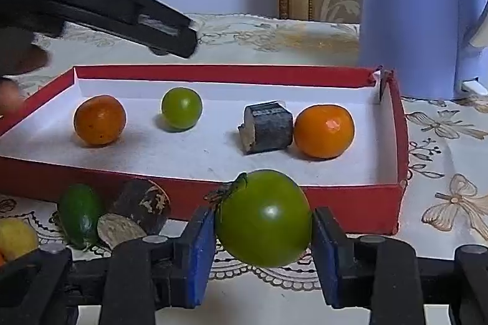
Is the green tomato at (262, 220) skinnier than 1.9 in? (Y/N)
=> Y
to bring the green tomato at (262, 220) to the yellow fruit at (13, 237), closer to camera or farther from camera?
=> farther
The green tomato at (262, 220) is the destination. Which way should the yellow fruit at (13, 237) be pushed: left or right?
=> right
